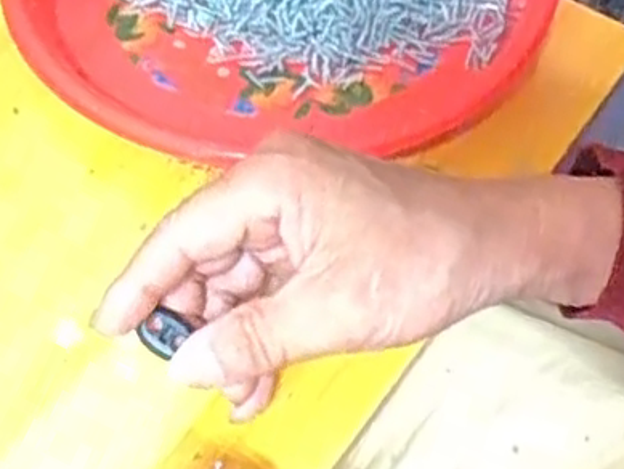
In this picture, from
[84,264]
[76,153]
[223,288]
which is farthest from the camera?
[76,153]

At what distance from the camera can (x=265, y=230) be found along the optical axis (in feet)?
0.984

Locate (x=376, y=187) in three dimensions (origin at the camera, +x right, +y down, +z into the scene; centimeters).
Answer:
(2.0, -1.5, 29.9)

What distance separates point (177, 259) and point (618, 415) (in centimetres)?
21.3

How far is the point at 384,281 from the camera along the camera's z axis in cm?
29.1

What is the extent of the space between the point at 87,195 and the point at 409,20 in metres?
0.168

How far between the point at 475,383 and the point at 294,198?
15.8 centimetres

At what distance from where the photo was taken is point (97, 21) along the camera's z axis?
0.450 m

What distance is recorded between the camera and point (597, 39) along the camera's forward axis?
1.508 ft

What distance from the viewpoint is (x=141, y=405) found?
0.364 metres

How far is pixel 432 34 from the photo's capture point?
44.4cm

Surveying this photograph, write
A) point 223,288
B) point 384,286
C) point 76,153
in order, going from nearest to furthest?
point 384,286, point 223,288, point 76,153

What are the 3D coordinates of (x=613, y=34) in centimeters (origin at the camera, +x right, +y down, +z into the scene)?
(14.6, -9.7, 45.8)

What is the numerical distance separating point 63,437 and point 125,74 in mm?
166

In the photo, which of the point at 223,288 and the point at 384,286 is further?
the point at 223,288

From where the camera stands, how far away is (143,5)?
0.452 m

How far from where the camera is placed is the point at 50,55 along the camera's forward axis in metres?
0.410

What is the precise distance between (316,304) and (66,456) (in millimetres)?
132

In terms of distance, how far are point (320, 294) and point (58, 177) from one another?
0.168m

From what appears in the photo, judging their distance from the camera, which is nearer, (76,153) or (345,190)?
(345,190)

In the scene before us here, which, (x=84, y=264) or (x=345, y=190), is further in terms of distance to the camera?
(x=84, y=264)

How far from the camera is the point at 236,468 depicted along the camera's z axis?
1.118 ft

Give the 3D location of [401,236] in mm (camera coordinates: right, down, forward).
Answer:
(28, 1, 295)
